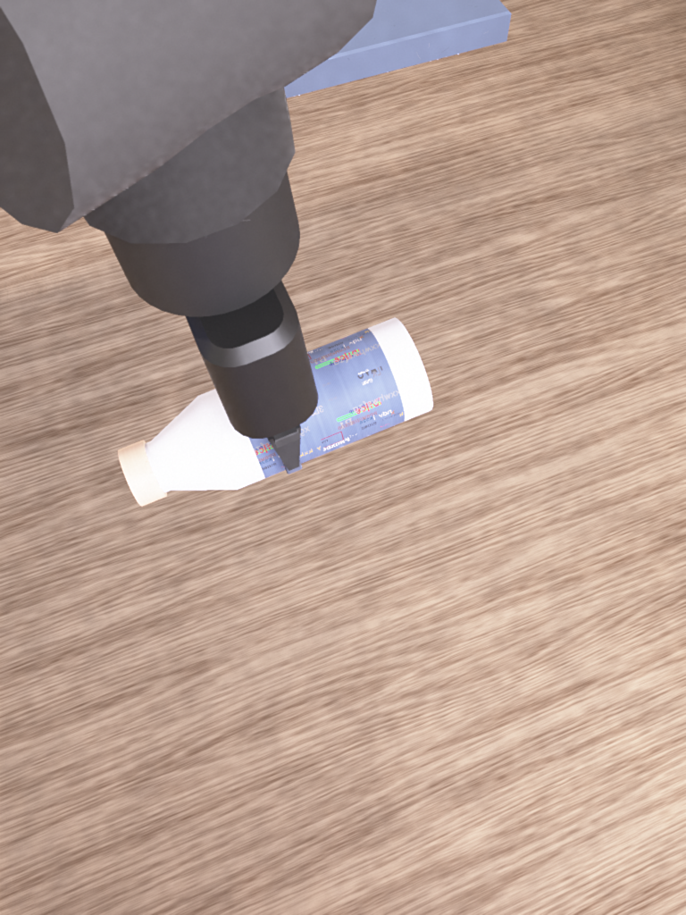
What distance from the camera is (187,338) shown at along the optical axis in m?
1.558

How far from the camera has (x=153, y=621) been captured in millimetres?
1288

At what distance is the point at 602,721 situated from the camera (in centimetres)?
121.8

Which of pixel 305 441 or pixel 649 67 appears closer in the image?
pixel 305 441

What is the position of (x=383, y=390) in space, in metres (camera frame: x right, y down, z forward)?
(0.019, -0.032, 0.449)

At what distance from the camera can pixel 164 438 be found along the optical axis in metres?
0.452

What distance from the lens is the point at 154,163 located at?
0.841 ft

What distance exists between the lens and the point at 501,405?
58.64 inches

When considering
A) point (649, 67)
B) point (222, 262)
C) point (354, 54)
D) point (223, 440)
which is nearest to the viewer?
point (222, 262)

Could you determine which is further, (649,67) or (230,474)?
(649,67)

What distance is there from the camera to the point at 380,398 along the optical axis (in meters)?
0.450

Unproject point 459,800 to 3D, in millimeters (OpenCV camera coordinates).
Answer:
(145, 425, 1164)

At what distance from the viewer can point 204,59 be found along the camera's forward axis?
0.760 ft

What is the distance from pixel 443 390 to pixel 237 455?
3.564ft

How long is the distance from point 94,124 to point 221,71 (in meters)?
0.041

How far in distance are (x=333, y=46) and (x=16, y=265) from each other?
1.493 m

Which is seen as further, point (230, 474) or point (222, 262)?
point (230, 474)

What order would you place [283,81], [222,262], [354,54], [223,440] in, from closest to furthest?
[283,81] → [222,262] → [223,440] → [354,54]

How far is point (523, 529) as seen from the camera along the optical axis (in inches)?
53.91

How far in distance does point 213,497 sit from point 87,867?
522 millimetres

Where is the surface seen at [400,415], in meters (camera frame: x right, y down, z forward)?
(0.028, -0.020, 0.461)

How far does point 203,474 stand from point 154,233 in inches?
6.81
